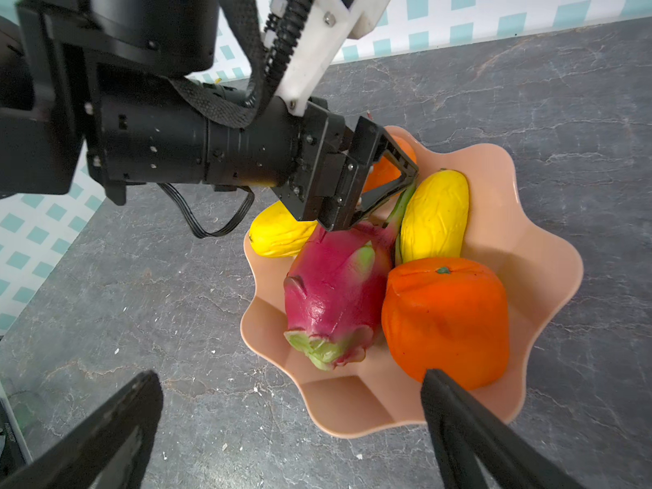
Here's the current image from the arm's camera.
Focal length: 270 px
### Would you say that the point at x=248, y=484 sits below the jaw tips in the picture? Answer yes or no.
yes

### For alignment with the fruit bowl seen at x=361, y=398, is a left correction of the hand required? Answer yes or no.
no

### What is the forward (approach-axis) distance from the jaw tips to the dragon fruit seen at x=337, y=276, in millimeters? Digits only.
101

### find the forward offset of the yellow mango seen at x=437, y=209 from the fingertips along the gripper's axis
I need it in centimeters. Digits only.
14.1

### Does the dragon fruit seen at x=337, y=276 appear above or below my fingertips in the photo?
above

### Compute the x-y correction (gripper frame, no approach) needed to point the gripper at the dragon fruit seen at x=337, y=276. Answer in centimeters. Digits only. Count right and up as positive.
[3.5, -2.7]

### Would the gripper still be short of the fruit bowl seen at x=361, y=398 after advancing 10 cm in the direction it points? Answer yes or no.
no

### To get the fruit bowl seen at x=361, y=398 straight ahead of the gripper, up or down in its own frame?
down

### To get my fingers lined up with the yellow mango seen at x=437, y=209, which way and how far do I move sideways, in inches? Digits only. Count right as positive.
4.7

